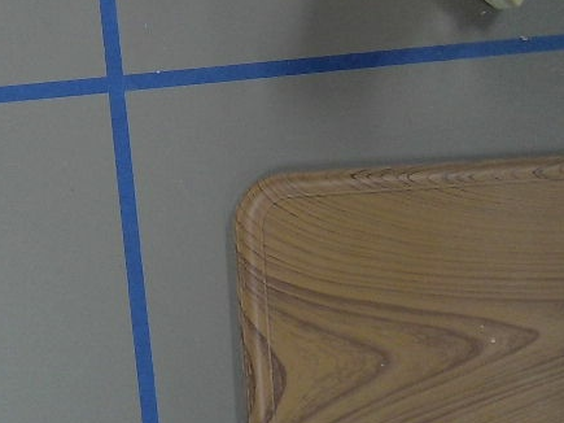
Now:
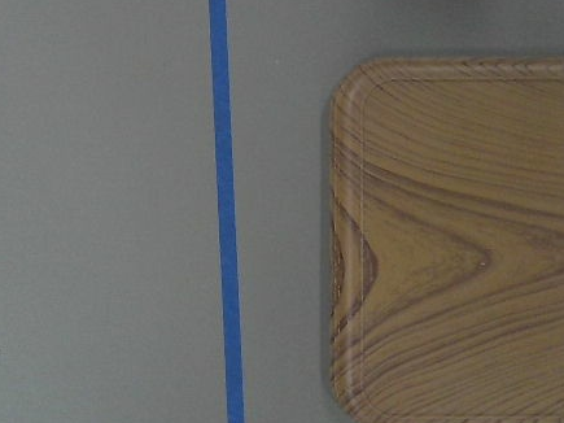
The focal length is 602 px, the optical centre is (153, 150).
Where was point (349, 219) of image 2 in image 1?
[256, 333]
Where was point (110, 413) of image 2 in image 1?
out of view
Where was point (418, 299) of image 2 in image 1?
[325, 403]
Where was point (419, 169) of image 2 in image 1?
[318, 280]
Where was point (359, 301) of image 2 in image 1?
[271, 410]
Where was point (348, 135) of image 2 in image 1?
[250, 252]
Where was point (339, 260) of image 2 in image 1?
[249, 372]
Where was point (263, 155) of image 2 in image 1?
[173, 272]
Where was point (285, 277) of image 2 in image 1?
[201, 389]
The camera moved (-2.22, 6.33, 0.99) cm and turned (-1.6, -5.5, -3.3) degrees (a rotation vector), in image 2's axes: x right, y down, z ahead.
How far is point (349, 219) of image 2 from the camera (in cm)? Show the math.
Same point in image 1: (256, 333)
Lens distortion: small
Without the rotation = (256, 333) rotated by (1.6, 5.5, 3.3) degrees = (305, 326)
Shift in y = 326 − 219 = 107 px
Pixels from centre = 326 − 150 = 176 px
Depth = (focal length × move down − pixels from centre × move ahead) ÷ shift = (602 × 6.33 − 176 × 0.99) ÷ 107 = (3810.66 − 174.24) ÷ 107 = 3636.42 ÷ 107 = 34.0 cm
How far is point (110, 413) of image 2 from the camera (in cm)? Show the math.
Same point in image 1: out of view, so can't triangulate
Depth by eye ≈ 36.7 cm
